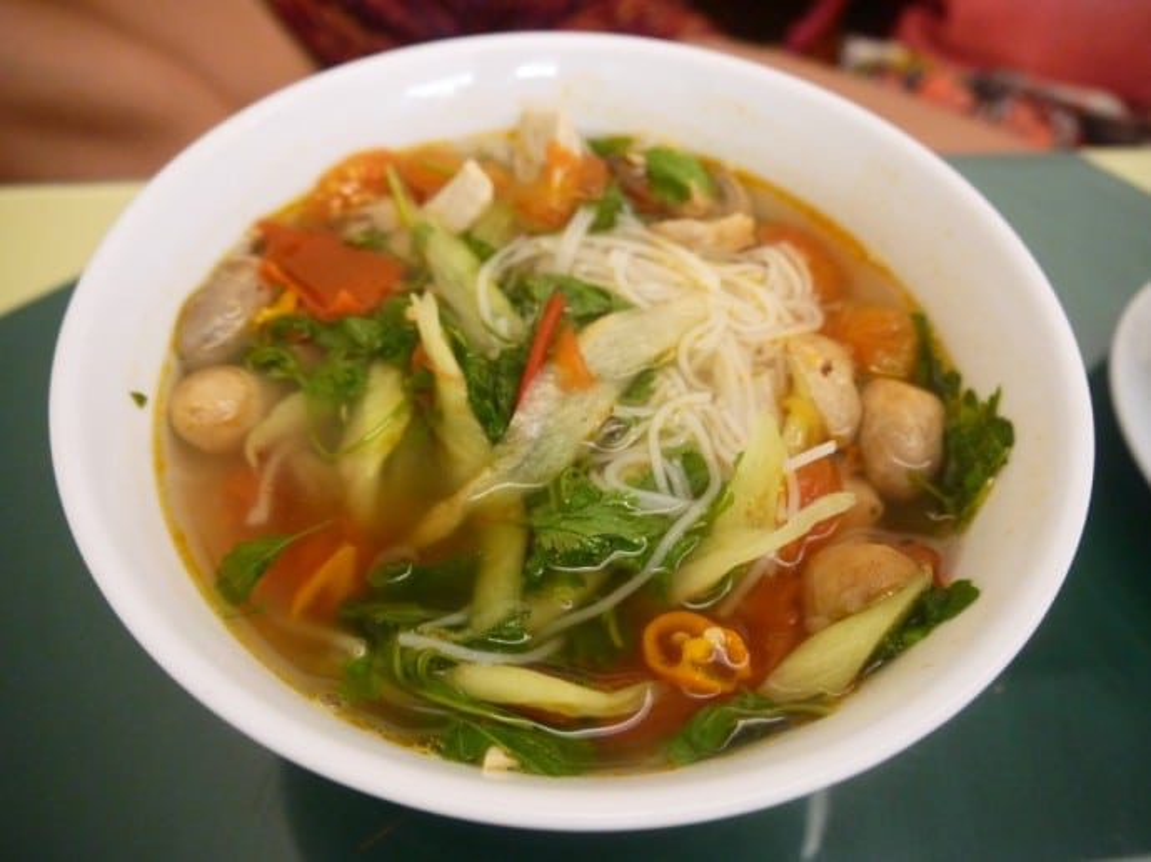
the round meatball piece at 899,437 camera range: 11.9in
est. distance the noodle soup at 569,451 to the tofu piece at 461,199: 2.9in
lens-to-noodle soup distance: 11.7in
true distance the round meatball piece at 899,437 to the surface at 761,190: 3.2in
